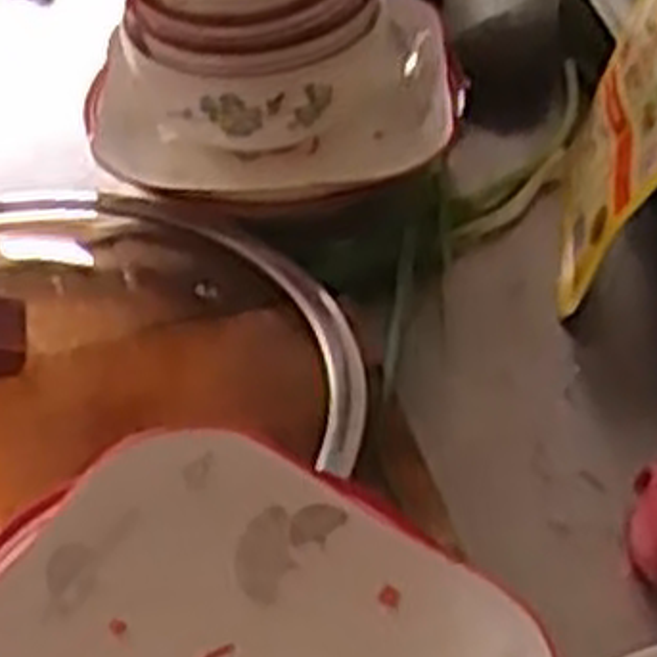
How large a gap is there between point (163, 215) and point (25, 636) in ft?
0.960

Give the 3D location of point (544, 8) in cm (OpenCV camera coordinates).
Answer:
(12.5, -18.6, 88.2)

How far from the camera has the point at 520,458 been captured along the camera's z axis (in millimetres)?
660

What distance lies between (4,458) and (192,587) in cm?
17.9

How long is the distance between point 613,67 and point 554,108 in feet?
0.406

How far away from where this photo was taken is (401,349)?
708 millimetres

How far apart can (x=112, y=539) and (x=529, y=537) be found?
191mm

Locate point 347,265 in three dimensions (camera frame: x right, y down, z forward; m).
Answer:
(0.009, -0.032, 0.759)

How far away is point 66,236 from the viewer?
2.459ft

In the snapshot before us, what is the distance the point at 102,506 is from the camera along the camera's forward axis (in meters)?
0.546

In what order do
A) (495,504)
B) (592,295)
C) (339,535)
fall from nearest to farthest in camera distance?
(339,535), (495,504), (592,295)

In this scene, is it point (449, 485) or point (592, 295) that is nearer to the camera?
point (449, 485)

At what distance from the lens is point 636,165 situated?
71.4 cm

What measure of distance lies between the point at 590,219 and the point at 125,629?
331 millimetres

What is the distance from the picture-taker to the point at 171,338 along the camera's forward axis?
71.3cm

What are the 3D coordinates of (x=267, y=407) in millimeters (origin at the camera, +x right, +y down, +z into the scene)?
(-29, 37, 694)

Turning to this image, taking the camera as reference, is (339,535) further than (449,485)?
No

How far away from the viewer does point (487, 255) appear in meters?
0.785

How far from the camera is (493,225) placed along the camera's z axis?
2.614 ft

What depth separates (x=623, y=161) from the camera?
0.729 m

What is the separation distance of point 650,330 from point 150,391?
9.57 inches

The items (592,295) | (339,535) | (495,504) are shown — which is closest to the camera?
(339,535)
